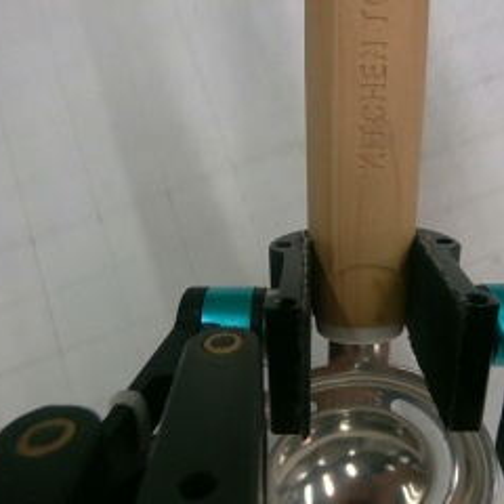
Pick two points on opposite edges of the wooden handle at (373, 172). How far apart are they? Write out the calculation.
Actual size ≈ 2.3 cm
Edge pixels: (307, 172), (418, 172)
Size in the image = 418 - 307 = 111 px
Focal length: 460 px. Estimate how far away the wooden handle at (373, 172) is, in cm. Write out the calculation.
Distance from the camera = focal length * actual size / size in the image = 460 * 2.3 / 111 = 9.5 cm
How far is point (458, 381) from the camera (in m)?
0.07
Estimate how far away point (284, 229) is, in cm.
15.2
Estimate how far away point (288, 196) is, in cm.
15.5
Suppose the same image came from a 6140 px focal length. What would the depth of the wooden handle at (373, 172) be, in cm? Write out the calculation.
Distance from the camera = focal length * actual size / size in the image = 6140 * 2.3 / 111 = 127.2 cm
